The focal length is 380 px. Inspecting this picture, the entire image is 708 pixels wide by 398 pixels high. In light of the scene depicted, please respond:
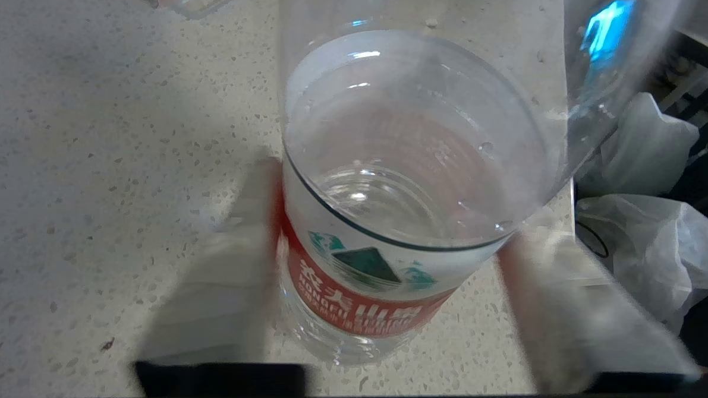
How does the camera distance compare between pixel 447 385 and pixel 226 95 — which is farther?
pixel 226 95

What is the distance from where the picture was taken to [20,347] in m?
0.128

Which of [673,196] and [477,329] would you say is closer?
[477,329]

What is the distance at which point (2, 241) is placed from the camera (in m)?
0.143

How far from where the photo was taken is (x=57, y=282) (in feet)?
0.460

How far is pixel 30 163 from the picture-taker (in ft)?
0.529

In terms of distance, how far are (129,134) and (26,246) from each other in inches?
2.47

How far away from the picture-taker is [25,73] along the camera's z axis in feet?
0.603

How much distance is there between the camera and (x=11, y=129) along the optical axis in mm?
167

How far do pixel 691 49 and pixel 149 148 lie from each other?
1.336m

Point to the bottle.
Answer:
(387, 223)

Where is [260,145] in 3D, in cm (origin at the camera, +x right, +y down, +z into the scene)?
(-4.8, -2.8, 19.7)

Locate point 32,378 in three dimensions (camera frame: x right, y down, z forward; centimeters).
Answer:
(-10.6, 5.9, 12.4)

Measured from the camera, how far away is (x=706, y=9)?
1.089 m

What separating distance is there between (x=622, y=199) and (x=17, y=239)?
1018 mm

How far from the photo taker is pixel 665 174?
35.49 inches

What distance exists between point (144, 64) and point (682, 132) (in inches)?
42.99

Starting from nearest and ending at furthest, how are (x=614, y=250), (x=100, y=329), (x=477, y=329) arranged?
(x=100, y=329) → (x=477, y=329) → (x=614, y=250)
